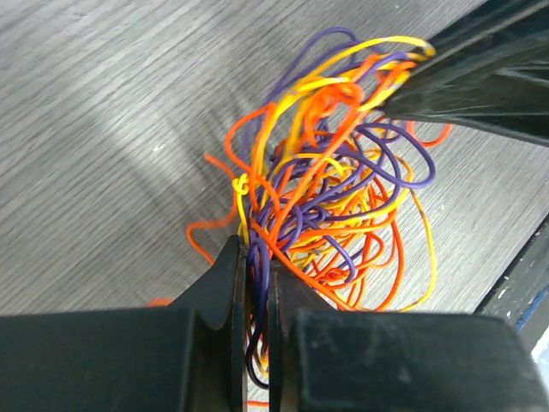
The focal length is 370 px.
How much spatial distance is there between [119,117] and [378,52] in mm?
135

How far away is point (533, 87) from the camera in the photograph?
0.403 feet

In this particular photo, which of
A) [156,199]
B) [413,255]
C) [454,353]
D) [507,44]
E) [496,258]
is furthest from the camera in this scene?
[496,258]

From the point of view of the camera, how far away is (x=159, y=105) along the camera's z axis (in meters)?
0.143

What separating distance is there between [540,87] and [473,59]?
0.098ft

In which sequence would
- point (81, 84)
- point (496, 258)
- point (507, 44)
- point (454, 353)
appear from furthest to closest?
point (496, 258) > point (81, 84) > point (507, 44) > point (454, 353)

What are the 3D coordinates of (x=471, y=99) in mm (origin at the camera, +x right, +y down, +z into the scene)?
(67, -36, 127)

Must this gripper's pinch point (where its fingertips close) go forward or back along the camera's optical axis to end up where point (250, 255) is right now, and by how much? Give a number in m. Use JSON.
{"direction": "back", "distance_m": 0.030}

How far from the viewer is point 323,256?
0.516 feet

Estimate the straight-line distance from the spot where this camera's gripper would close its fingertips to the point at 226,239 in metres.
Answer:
0.026

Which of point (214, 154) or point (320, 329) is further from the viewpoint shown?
point (214, 154)

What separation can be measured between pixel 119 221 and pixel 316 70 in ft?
0.354

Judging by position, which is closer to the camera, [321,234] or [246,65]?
[321,234]

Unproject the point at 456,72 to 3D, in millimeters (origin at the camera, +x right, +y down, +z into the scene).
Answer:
(57, -42, 116)

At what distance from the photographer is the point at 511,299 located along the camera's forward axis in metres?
0.326

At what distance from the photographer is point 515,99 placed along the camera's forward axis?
128mm

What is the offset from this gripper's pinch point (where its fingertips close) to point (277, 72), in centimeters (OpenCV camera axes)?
(0.8, -7.9, 1.8)

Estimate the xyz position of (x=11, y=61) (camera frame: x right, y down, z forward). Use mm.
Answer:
(-85, -47, 117)

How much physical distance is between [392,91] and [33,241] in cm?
13.7

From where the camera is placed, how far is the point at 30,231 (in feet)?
0.423

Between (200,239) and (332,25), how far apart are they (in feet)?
0.388

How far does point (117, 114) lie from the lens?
0.447 feet

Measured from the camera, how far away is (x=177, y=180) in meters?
0.153

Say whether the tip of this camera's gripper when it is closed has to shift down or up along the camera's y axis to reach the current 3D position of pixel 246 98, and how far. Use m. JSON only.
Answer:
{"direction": "up", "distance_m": 0.066}

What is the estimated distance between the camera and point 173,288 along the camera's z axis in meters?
0.161

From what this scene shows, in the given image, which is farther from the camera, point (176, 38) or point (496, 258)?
point (496, 258)

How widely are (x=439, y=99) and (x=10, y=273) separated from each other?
16.1cm
